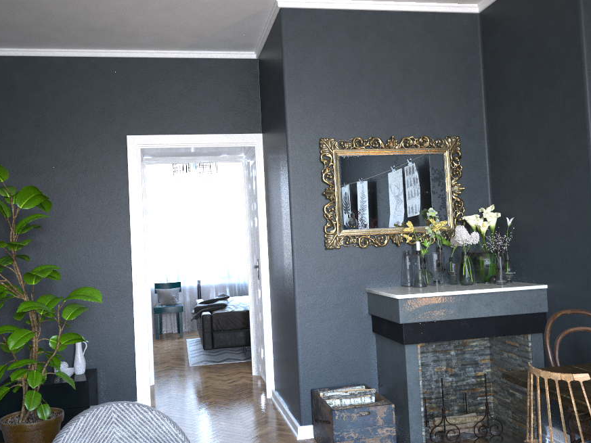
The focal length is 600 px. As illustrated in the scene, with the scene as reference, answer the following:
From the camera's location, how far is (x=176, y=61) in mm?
5125

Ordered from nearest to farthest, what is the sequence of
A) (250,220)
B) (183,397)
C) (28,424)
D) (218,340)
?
(28,424)
(183,397)
(250,220)
(218,340)

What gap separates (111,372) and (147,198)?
16.0 feet

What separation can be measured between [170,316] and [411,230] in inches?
242

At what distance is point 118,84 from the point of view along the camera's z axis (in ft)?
16.5

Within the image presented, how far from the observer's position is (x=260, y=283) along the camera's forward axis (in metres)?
5.91

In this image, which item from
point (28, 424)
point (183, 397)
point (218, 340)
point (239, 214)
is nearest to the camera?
point (28, 424)

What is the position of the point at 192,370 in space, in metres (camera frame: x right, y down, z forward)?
(-1.10, 1.60, 6.43)

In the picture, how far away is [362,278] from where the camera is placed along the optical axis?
4.18 meters

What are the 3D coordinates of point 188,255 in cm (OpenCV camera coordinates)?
(-170, 55, 951)

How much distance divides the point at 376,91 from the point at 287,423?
2475 mm

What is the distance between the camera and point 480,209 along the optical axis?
4.33m

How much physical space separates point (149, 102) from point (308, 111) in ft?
5.32

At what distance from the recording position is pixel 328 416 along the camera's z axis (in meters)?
3.59

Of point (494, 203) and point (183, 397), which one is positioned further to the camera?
point (183, 397)

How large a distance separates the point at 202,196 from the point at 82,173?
4.68 m

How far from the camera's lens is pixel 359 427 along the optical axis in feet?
11.6

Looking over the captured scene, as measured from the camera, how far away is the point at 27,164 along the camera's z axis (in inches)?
191

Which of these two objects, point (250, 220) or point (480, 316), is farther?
point (250, 220)

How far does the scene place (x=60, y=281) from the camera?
486cm

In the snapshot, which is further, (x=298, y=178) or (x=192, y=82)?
(x=192, y=82)

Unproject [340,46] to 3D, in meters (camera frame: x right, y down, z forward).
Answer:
(0.31, -1.24, 4.23)

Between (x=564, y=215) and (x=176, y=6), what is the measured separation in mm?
2898
